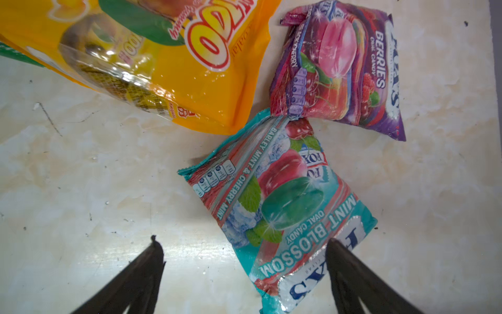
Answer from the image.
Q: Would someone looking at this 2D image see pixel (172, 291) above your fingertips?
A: no
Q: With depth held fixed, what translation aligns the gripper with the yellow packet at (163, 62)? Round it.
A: left: 5 cm, up: 8 cm
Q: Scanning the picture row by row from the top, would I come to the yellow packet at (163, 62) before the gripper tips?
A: yes
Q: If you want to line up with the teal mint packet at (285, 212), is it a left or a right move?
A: right
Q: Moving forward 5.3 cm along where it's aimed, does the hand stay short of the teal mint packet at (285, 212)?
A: no
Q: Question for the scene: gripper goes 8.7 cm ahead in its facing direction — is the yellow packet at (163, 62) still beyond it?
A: no
